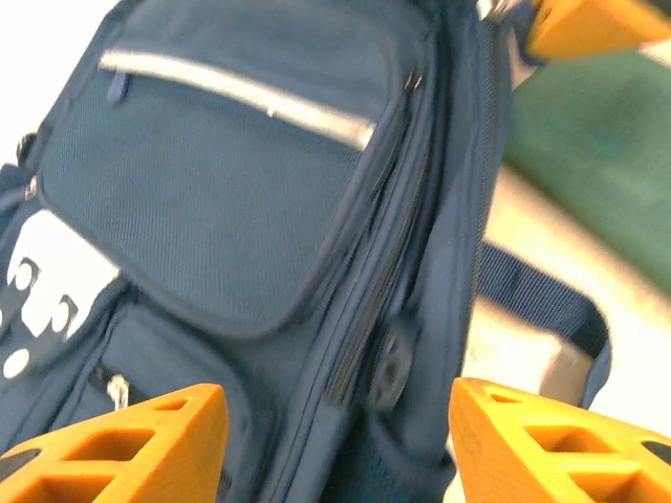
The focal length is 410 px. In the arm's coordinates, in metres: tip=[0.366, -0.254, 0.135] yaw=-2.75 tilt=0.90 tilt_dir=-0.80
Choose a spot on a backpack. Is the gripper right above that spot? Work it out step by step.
Backpack: pixel (268, 130)
Where the gripper would land: (419, 404)
Offset right in the picture: about -0.057 m
Offset up in the picture: about 0.123 m
Picture right, in the arm's axes = (cos(yaw), sin(yaw)) = (cos(-2.75), sin(-2.75)) = (-0.924, -0.382)
Picture up, in the arm's axes = (-sin(yaw), cos(yaw)) = (0.382, -0.924)
Move = offset right * picture right + offset up * picture up = -0.057 * (-0.924, -0.382) + 0.123 * (0.382, -0.924) = (0.100, -0.092) m
New position = tip + move = (0.366, -0.254) + (0.100, -0.092) = (0.466, -0.346) m
Distance to move = sqrt(0.100^2 + (-0.092)^2) = 0.136 m
Lined up (within 0.02 m)? 0.136 >= 0.02, so no
